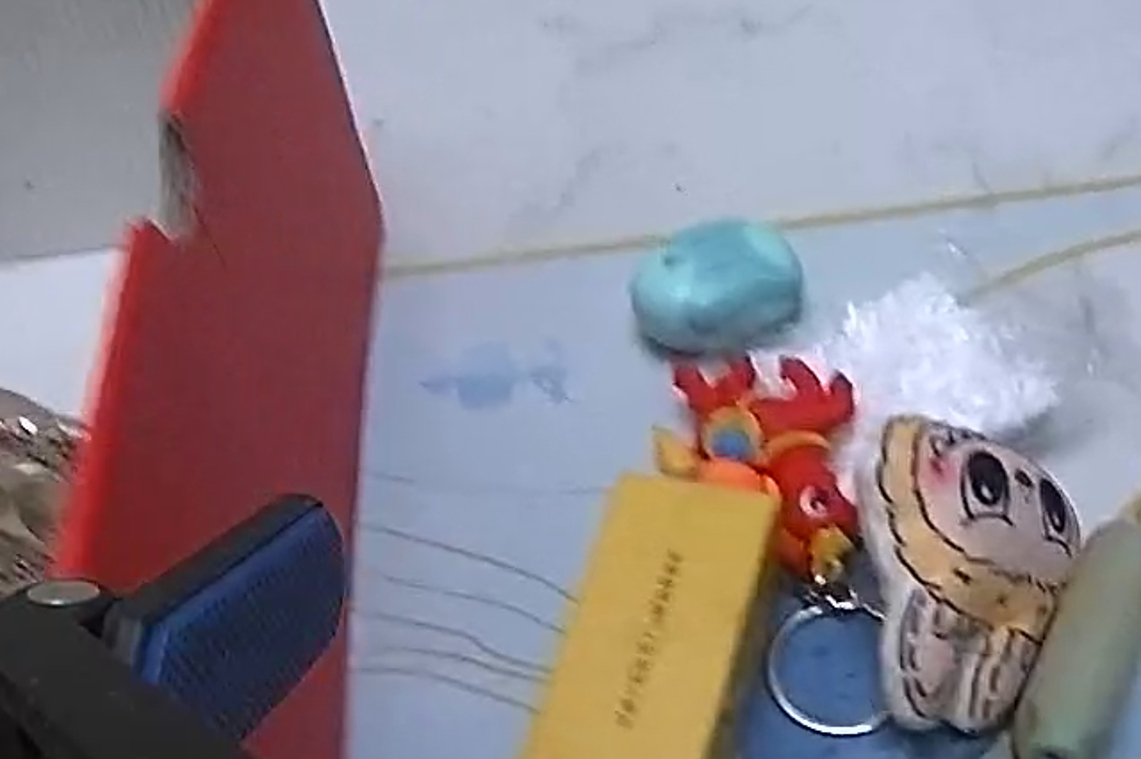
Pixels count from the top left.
Question: From the camera's viewpoint, would 'go left of the red toy keychain' be a good hint for finding the white plastic wrapper?
Answer: No

Question: Suppose the image is a map with north at the top. Is the green cylinder near 1091,660 north of the red toy keychain?
Answer: No

Question: After spinning the image a half circle, would the red toy keychain lie right or left of centre?
Answer: Left

Question: Moving the white plastic wrapper which way, right or left, would make it less off-centre in the picture?
Answer: Left

